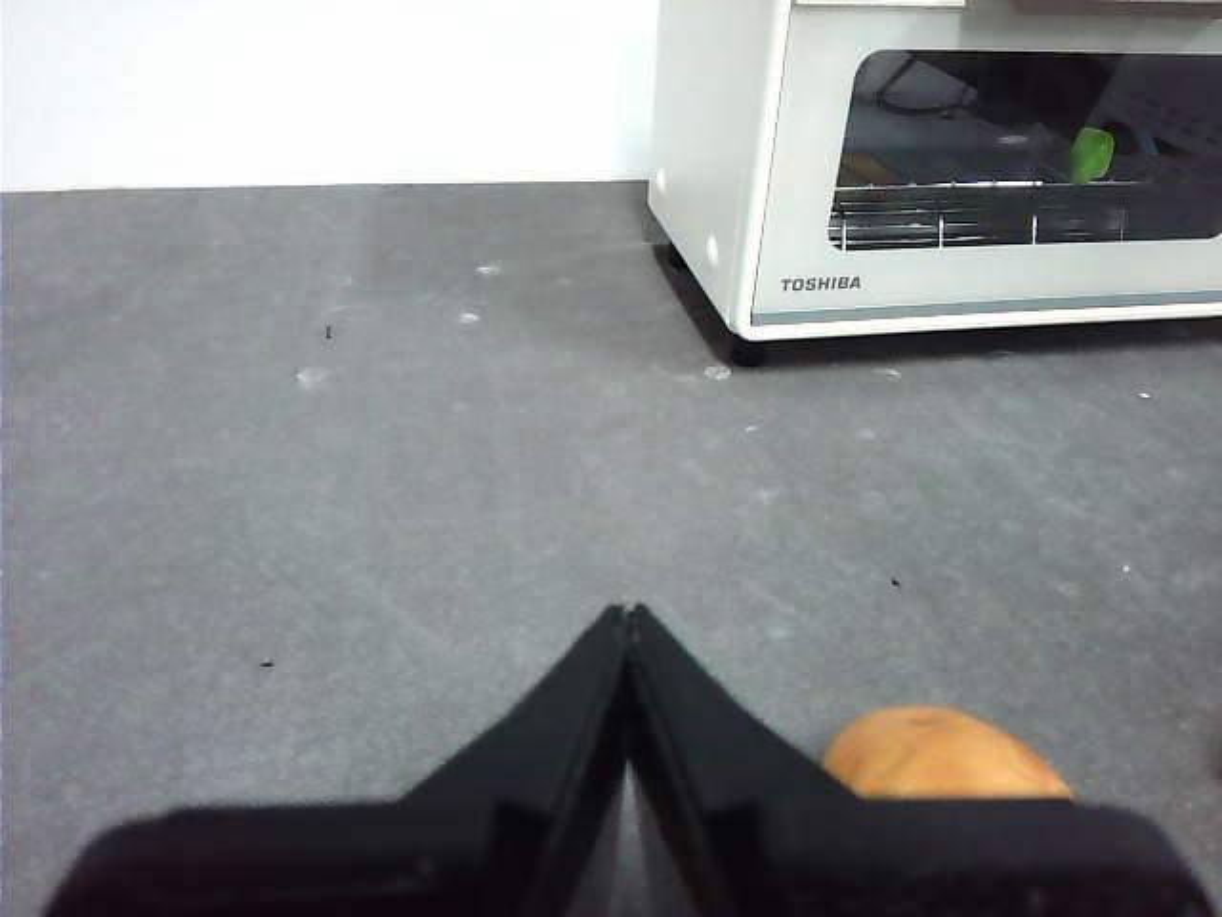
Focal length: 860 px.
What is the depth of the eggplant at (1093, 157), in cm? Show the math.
True size ≈ 2.4 cm
Endpoints: (1093, 128), (1093, 180)
Size in pixels = 180 - 128 = 52 px
Distance = focal length × true size / size in pixels = 860 × 2.4 / 52 = 39.7 cm
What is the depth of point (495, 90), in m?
0.69
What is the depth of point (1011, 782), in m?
0.18
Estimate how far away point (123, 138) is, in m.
0.65
